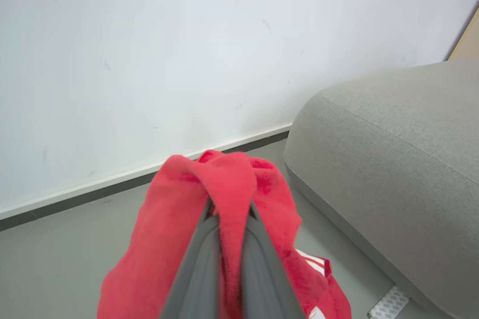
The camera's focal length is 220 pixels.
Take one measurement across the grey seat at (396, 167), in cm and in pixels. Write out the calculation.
Physical size ≈ 53.1 cm
Edges: (396, 70), (396, 283)
Size in pixels = 283 - 70 = 213 px
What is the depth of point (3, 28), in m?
0.355
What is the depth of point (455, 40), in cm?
119.4
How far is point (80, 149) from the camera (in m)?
0.557
